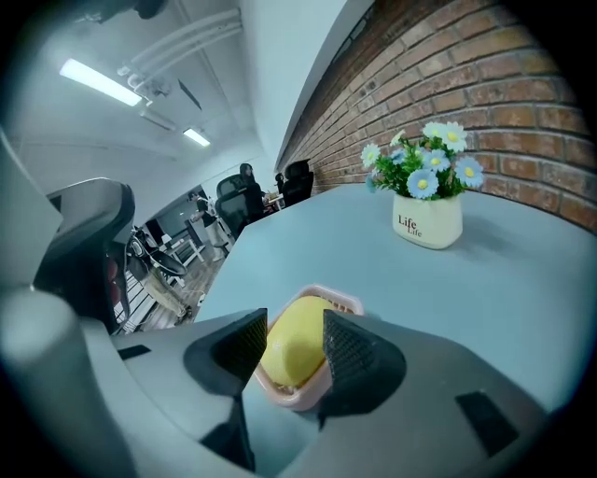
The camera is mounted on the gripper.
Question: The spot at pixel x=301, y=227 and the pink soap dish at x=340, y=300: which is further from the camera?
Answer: The spot at pixel x=301, y=227

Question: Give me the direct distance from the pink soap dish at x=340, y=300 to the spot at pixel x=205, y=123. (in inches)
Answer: About 170.0 inches

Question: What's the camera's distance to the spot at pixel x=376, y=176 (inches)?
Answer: About 8.2 inches

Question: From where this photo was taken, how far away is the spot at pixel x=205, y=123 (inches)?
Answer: About 97.5 inches

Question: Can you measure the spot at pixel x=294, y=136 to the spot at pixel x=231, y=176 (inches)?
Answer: About 39.7 inches

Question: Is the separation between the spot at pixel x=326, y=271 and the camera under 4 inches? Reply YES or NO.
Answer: NO

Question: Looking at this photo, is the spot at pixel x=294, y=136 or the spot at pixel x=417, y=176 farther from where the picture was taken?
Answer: The spot at pixel x=294, y=136

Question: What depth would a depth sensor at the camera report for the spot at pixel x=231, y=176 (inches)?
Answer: About 42.9 inches

